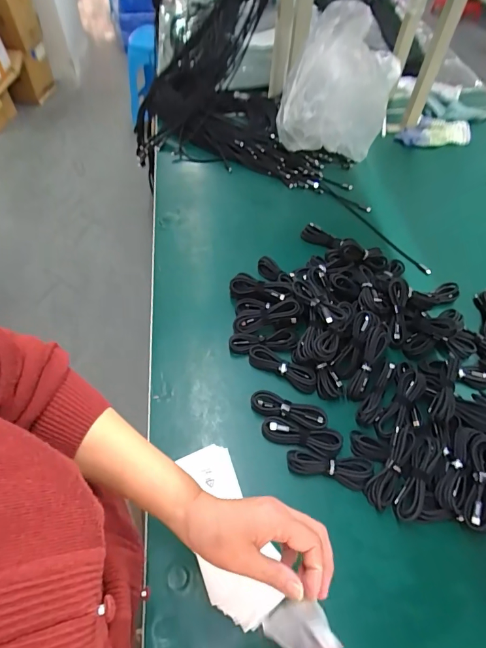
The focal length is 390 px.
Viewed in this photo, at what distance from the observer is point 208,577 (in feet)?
1.455

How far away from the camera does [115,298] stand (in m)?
2.024

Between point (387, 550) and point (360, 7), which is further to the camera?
point (360, 7)

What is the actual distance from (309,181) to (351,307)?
401 mm

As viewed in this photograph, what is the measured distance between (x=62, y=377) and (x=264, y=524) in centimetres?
21.6

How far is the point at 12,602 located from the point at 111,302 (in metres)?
1.975

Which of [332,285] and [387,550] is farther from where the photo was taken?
[332,285]

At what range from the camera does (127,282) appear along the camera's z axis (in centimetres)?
197.4

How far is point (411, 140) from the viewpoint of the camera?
39.91 inches

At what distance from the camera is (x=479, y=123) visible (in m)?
1.051

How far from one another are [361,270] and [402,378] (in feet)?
0.661

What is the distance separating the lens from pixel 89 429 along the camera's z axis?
1.109 ft

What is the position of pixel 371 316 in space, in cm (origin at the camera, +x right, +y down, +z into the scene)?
(19.9, -1.2, 60.2)

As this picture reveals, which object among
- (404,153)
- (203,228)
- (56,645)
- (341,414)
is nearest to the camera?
(56,645)

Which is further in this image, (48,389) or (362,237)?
(362,237)

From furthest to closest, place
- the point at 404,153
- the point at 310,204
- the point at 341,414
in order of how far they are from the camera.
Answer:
the point at 404,153 > the point at 310,204 > the point at 341,414

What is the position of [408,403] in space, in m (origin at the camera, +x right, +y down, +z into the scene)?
(0.242, 0.116, 0.567)

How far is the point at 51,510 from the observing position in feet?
0.650

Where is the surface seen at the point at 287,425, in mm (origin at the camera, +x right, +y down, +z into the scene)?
(63, 145, 553)

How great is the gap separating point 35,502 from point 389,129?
1.161m

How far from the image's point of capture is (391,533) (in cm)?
48.9

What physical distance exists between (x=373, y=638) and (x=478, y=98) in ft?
4.772

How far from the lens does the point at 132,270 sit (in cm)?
195.6
